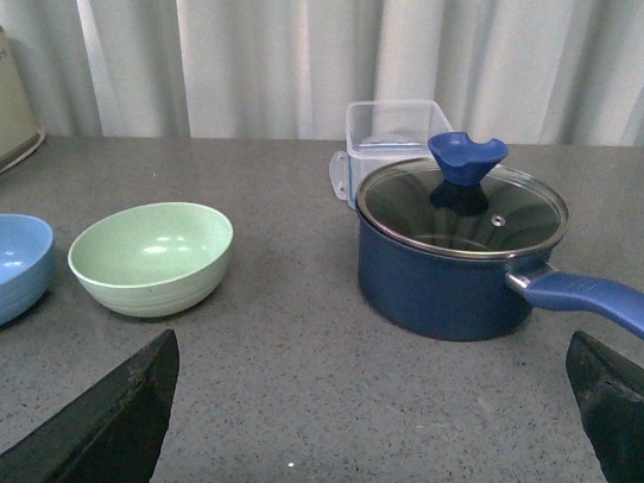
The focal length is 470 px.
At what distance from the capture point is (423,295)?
34.8 cm

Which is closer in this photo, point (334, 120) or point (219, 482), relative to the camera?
point (219, 482)

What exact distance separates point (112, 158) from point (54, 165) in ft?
0.26

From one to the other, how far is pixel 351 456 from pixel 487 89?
0.61m

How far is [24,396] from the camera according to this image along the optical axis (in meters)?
0.33

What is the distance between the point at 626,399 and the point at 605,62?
791 millimetres

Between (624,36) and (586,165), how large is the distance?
19.9cm

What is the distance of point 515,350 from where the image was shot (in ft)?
1.19

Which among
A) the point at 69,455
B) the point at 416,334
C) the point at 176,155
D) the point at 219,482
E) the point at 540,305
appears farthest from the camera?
the point at 176,155

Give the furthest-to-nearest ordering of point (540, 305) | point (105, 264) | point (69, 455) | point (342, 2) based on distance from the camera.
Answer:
point (342, 2) > point (105, 264) > point (540, 305) > point (69, 455)

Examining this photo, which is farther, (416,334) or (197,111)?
(197,111)

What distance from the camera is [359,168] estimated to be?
530 millimetres

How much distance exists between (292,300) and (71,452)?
0.35 metres

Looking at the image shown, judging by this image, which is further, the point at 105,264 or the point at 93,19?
the point at 93,19

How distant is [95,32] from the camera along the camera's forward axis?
0.68m

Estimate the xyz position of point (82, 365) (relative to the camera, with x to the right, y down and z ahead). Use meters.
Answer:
(-0.179, 0.093, 0.353)

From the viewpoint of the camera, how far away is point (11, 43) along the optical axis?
27.27 inches

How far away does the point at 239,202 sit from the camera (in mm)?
579

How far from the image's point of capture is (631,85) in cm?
69.4

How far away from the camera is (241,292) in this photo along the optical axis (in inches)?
16.82

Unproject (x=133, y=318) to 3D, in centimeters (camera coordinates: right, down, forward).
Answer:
(-15.8, 6.4, 39.8)

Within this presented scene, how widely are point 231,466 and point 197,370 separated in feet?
0.28

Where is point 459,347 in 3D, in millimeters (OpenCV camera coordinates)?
(106, 82, 366)
